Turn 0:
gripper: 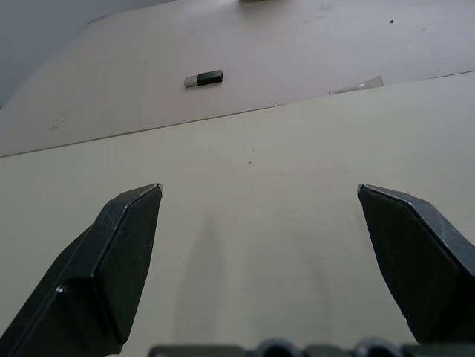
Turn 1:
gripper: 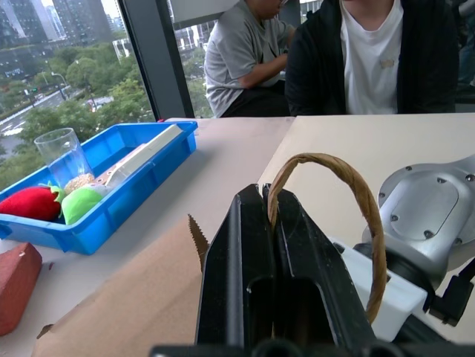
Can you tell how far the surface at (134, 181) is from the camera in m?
roughly 0.443 m
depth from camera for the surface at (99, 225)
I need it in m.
roughly 0.394 m
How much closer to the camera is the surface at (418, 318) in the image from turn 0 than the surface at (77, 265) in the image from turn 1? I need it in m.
0.311 m
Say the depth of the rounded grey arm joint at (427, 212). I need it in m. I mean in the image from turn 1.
roughly 0.172 m
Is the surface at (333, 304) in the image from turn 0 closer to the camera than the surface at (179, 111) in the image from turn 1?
yes
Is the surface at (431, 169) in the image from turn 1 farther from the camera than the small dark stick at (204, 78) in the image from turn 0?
no
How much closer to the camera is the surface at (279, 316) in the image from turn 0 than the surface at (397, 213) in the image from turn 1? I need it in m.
0.072 m
